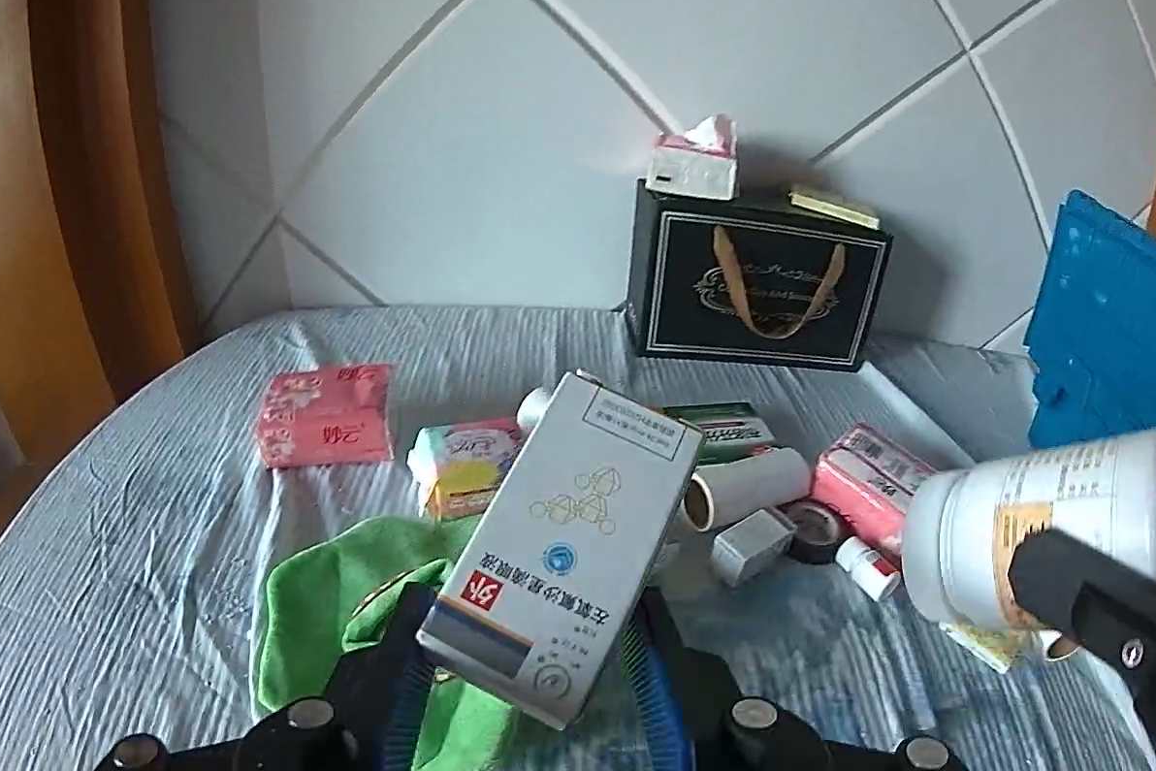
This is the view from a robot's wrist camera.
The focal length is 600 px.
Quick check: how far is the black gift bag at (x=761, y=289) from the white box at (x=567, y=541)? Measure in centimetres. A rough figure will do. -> Around 56 cm, point to point.
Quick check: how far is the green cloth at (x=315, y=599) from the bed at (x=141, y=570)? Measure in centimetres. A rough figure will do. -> Around 16 cm, point to point.
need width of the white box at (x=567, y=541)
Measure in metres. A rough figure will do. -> About 0.03 m across.
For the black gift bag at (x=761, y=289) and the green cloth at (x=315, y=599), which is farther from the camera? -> The black gift bag is further.
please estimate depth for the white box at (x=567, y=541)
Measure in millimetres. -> It's roughly 101 mm from the lens.
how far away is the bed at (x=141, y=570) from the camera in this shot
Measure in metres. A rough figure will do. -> Looks like 0.39 m.
